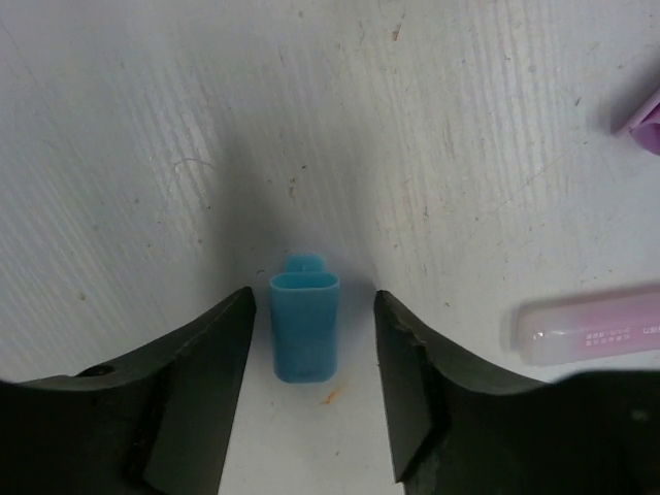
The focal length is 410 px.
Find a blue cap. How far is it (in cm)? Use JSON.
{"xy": [304, 330], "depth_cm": 13.7}
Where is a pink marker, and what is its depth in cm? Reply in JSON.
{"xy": [588, 327], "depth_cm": 15.0}
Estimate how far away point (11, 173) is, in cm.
12.7
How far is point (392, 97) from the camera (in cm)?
12.6
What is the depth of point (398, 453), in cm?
9.6
